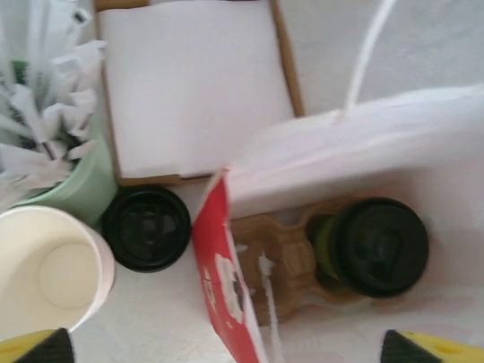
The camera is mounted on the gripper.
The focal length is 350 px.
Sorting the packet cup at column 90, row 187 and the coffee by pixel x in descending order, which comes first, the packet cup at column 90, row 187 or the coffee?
the coffee
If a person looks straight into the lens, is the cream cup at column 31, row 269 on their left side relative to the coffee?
no
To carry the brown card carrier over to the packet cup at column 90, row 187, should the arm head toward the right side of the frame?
no
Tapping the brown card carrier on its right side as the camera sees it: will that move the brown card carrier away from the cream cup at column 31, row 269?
no
